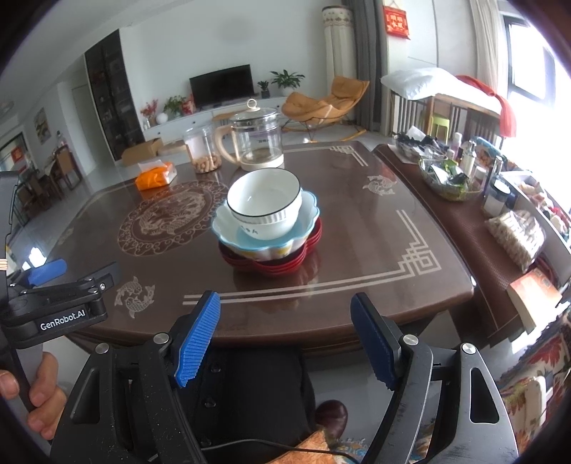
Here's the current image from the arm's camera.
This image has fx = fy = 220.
> Any blue scalloped bowl in view? Answer yes or no.
Yes.
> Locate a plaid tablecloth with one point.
No plaid tablecloth in this image.
> Depth reading at the spot at (x=269, y=283)?
0.361 m.
> Which is closer: the spot at (x=152, y=95), the white bowl near (x=264, y=205)?
The white bowl near (x=264, y=205).
